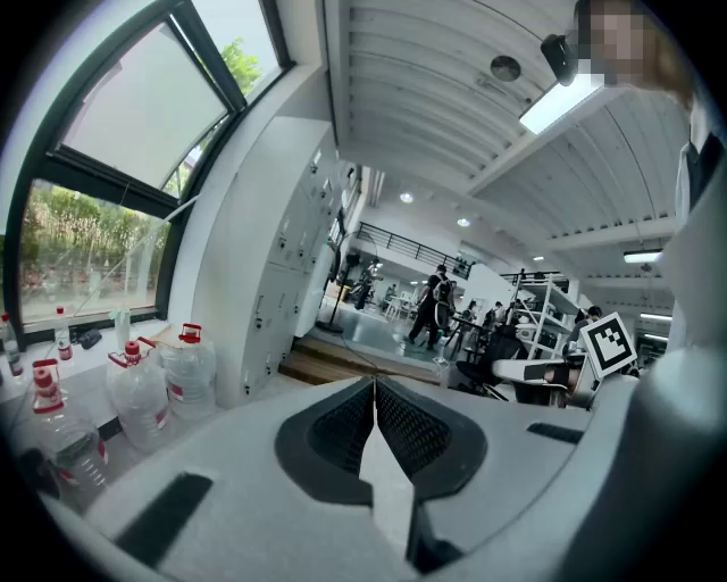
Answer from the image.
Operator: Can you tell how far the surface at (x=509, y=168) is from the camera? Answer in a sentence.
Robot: The camera is 1.36 metres from the surface at (x=509, y=168).
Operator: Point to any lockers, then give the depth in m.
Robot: (x=285, y=285), 1.11 metres
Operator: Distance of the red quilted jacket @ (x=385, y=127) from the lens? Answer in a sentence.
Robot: There isn't a red quilted jacket in this view.
